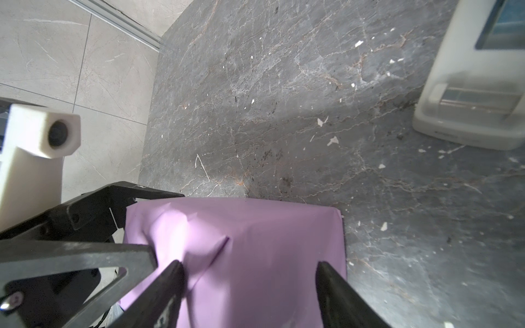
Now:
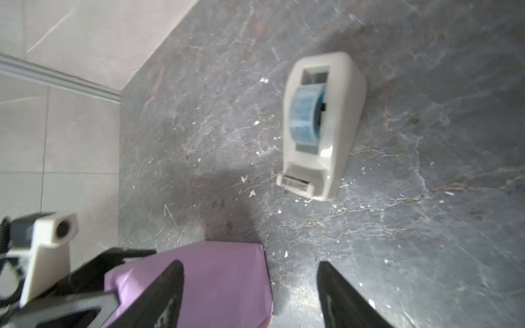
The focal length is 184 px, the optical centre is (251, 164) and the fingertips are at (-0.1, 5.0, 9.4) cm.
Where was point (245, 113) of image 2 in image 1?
[338, 33]
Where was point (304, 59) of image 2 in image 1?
out of view
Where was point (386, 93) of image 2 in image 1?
out of view
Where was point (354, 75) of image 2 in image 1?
out of view
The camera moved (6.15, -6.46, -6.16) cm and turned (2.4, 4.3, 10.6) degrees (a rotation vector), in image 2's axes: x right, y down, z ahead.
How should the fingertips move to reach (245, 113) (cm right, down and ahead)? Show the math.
In image 1: (338, 33)
Lens distortion: small
Corrected for the turn = (338, 33) rotated by (-2.4, -4.3, -10.6) degrees = (296, 36)
Disparity in y = 36 − 113 = -77 px
Pixels from centre = 36 − 164 = -128 px
Depth = (focal length × move down − pixels from centre × move ahead) / disparity = (184 × (-6.46) − (-128) × (-6.16)) / (-77) = (-1188.64 − 788.48) / (-77) = -1977.12 / (-77) = 25.7 cm
Right of the camera ≈ -0.9 cm
Down from the camera ≈ -6.7 cm
From the fingertips = (right, down, depth) − fingertips = (-0.9, -6.7, 25.7) − (-0.1, 5.0, 9.4) = (-0.8, -11.7, 16.3) cm
If I closed now, would that point be between the fingertips? no
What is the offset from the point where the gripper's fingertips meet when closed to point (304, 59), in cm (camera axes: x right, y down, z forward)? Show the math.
In image 1: out of view, so can't triangulate
Estimated depth ≈ 15.6 cm
Right of the camera ≈ 4.5 cm
Down from the camera ≈ -8.3 cm
From the fingertips = (right, down, depth) − fingertips = (4.5, -8.3, 15.6) − (-0.1, 5.0, 9.4) = (4.6, -13.3, 6.2) cm
If I closed now, would that point be between the fingertips? no
